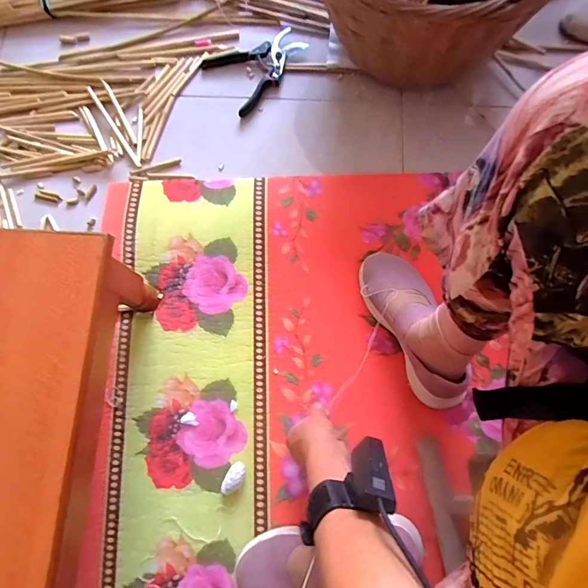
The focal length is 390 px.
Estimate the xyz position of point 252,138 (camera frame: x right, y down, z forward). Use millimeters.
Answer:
(-77, -288, 719)

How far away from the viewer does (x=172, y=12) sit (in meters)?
0.753

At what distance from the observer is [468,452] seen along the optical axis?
58.3 cm

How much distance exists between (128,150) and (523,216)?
661 millimetres

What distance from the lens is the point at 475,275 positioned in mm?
328

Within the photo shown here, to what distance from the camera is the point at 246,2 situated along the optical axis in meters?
0.743

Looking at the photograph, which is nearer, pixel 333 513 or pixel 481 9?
pixel 333 513

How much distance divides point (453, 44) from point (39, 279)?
62.2 cm

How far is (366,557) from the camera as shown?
28.5 cm

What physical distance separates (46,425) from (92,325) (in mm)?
107

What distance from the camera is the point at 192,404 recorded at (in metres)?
0.602

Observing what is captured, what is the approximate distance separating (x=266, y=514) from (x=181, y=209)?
0.499 m

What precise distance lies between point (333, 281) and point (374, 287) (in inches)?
2.87

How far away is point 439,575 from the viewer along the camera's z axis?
53.9 centimetres

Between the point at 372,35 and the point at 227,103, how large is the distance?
0.923 ft

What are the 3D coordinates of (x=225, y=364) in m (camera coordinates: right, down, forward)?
(-0.109, 0.112, 0.617)

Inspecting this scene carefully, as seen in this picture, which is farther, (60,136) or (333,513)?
(60,136)

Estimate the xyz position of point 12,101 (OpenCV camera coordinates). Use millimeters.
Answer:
(-516, -352, 713)

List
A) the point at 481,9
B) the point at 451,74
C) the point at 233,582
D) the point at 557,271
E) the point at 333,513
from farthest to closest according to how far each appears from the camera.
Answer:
1. the point at 451,74
2. the point at 233,582
3. the point at 481,9
4. the point at 333,513
5. the point at 557,271

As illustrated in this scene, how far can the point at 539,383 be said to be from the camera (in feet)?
1.038

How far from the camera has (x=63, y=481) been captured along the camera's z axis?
0.377m

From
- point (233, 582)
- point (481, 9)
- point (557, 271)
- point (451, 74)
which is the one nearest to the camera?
point (557, 271)

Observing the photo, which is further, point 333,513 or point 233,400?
point 233,400
